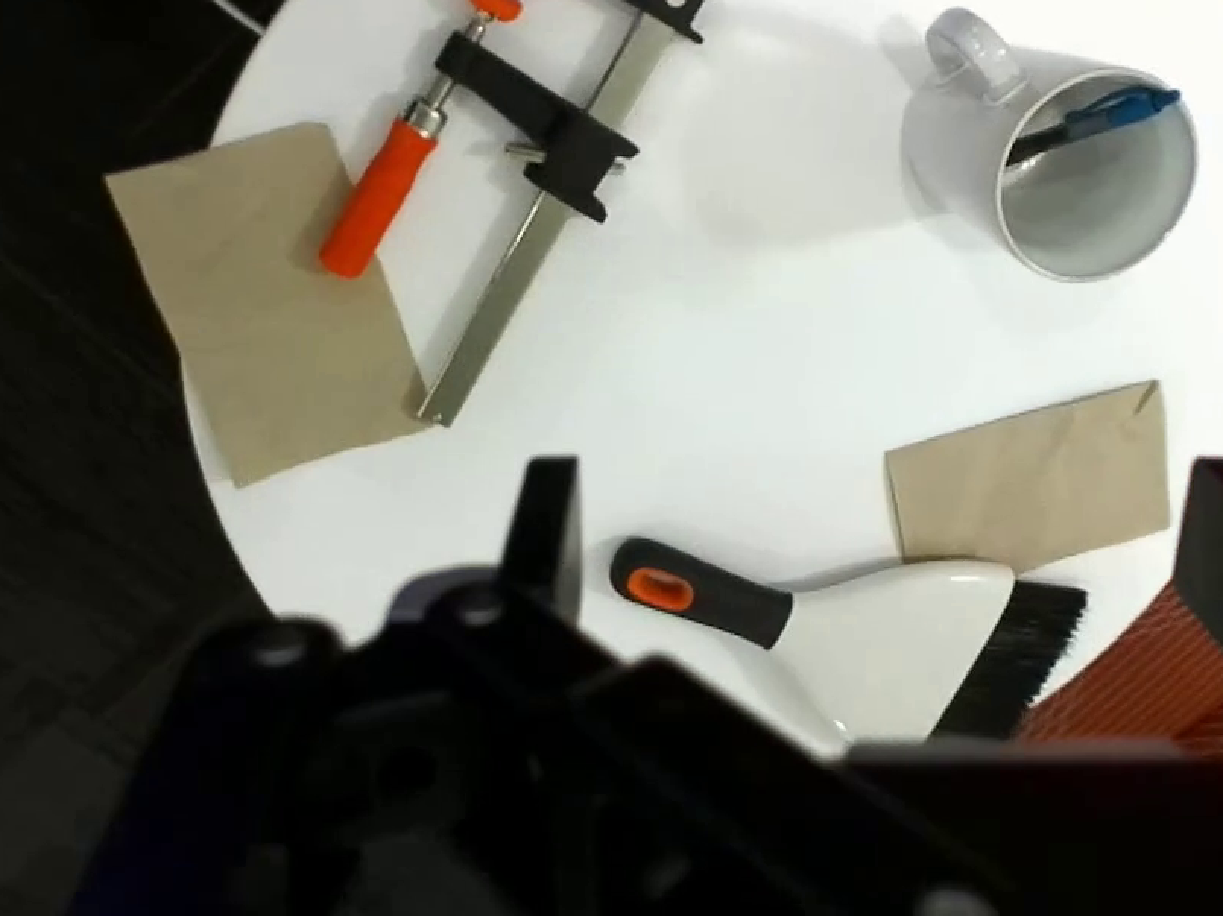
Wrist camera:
Operator: Where should a robot be, left or right of the mug, to pull it away from the side edge of the picture it's nearest?
Options: left | right
Robot: left
Operator: If someone looks at a mirrored copy of this photo, which side, left or right, should they search for the mug?
Options: left | right
Robot: left
